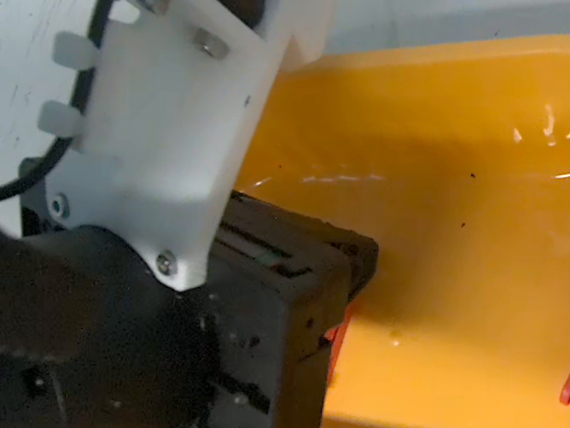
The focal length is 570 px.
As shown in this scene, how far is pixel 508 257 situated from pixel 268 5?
11.8cm

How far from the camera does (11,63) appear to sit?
1.590 feet

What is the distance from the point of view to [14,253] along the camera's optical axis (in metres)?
0.111

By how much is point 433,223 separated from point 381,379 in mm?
64

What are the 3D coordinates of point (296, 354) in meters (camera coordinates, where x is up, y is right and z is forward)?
(-0.036, 0.004, 0.166)

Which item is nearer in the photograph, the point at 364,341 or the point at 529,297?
the point at 529,297

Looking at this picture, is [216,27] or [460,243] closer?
[216,27]

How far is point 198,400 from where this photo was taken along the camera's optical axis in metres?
0.181

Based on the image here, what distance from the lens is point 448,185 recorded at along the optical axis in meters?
0.240

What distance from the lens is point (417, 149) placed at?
0.798 ft

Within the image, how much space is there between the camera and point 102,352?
16.0 centimetres

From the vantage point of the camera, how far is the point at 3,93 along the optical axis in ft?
1.569

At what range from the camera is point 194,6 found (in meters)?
0.170

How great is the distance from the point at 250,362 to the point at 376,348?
0.085 meters

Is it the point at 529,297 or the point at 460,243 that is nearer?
the point at 529,297

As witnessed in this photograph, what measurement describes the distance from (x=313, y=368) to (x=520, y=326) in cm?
8.4

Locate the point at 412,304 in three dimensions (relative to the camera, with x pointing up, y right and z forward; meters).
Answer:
(-0.035, 0.052, 0.235)

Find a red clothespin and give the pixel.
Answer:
(338, 342)
